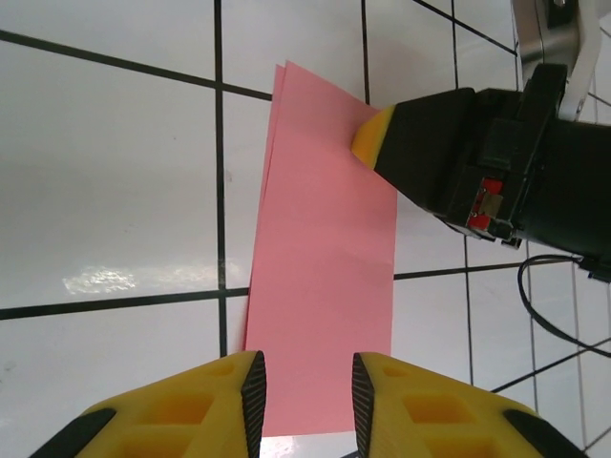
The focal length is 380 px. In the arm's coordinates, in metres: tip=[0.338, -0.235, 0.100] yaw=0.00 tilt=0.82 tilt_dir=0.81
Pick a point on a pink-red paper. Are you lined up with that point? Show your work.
Pink-red paper: at (321, 281)
Going straight down, the gripper lands at: (186, 324)
Offset right in the image ≈ 0.075 m
Offset up in the image ≈ 0.017 m
Image right, in the arm's axes = (cos(yaw), sin(yaw)) = (cos(0.00), sin(0.00)) = (1.000, 0.000)
Image up, in the arm's axes = (-sin(yaw), cos(yaw)) = (0.000, 1.000)
Move = offset right × image right + offset up × image up = 0.075 × (1.000, 0.000) + 0.017 × (0.000, 1.000) = (0.075, 0.017) m
Goal = tip + move = (0.338, -0.235) + (0.075, 0.017) = (0.413, -0.218) m
Distance to move = √(0.075² + 0.017²) = 0.077 m
Lined up (within 0.02 m)? 0.077 ≥ 0.02, so no
